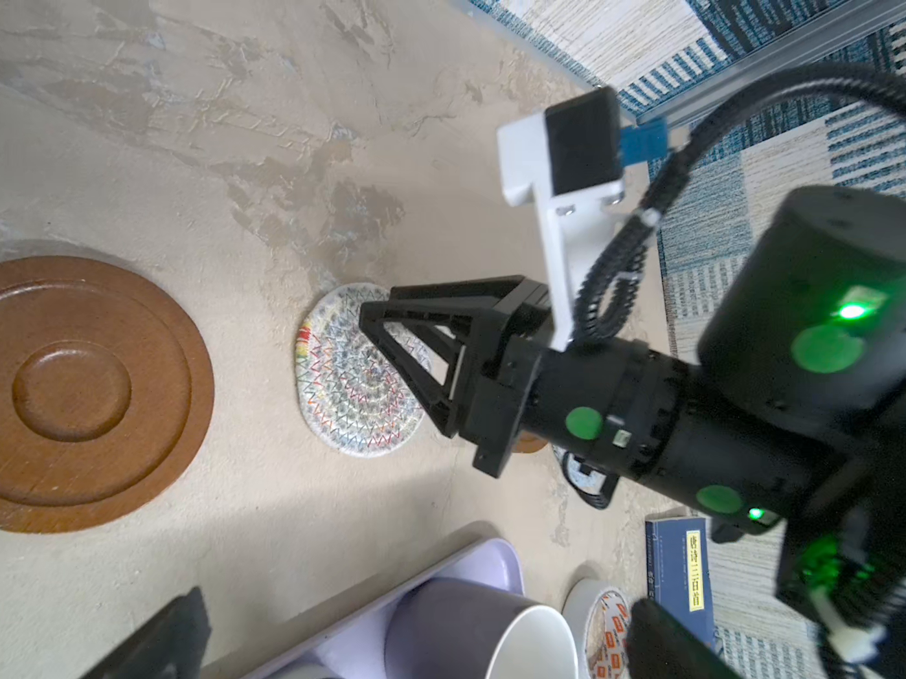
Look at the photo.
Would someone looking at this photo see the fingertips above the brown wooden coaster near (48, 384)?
No.
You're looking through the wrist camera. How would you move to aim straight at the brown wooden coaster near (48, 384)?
Left 15.2cm, up 0.2cm.
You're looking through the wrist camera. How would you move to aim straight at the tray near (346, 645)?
Left 3.9cm, down 16.5cm.
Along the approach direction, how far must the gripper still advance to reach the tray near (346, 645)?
About 10.4cm.
